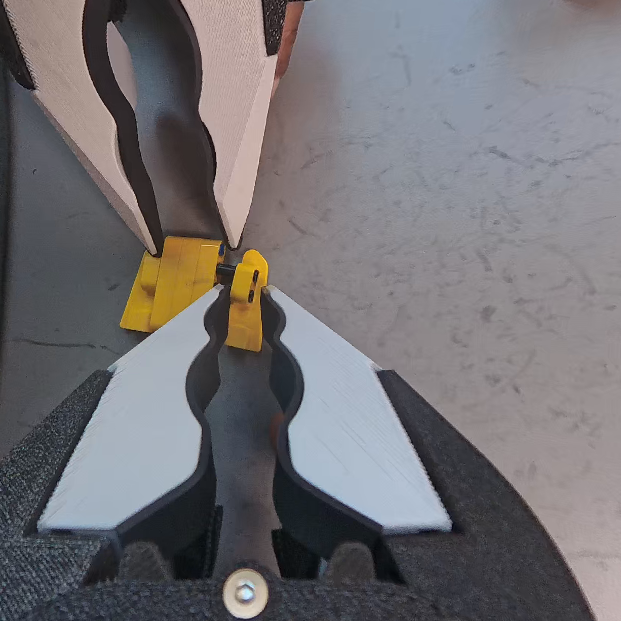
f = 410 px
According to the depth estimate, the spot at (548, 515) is 5.4 inches from the camera.
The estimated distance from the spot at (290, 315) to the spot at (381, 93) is 4.0 inches.
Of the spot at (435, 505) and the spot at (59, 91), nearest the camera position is the spot at (435, 505).
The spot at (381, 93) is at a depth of 6.5 inches.
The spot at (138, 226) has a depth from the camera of 5.6 inches.
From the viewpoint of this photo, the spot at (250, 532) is 5.7 inches away.
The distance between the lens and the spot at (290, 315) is 4.6 inches.
